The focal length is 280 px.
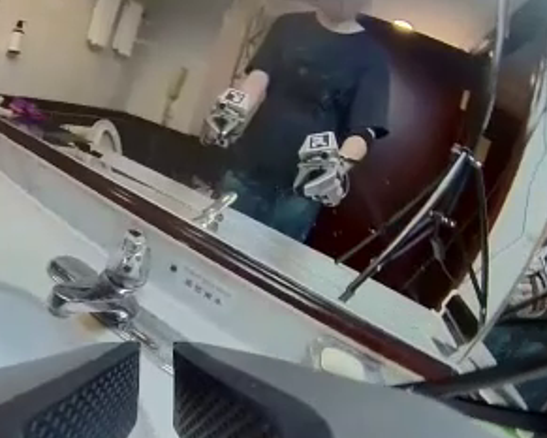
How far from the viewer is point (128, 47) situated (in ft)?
4.905

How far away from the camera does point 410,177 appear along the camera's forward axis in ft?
5.353

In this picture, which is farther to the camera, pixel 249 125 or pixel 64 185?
pixel 249 125

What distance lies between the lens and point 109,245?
429 mm

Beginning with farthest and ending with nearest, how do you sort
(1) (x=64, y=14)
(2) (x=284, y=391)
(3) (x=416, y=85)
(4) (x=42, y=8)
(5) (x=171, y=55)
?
(5) (x=171, y=55), (3) (x=416, y=85), (1) (x=64, y=14), (4) (x=42, y=8), (2) (x=284, y=391)

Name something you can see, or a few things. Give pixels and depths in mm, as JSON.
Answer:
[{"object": "faucet", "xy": [98, 284], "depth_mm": 276}]

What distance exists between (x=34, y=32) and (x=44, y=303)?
149.0 centimetres

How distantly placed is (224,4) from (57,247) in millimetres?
1950

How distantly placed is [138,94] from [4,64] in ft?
3.365

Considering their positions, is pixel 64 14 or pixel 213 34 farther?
pixel 213 34

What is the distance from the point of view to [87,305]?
0.782 ft

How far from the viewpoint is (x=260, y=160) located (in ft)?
3.443

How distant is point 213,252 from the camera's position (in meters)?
0.390

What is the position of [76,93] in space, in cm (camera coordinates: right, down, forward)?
(-115.4, -78.9, 133.8)

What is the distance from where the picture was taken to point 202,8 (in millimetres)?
1630

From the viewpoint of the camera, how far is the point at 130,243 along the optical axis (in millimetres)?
314

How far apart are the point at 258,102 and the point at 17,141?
79.6 cm

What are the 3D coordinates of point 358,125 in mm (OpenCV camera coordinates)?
(293, -304, 970)
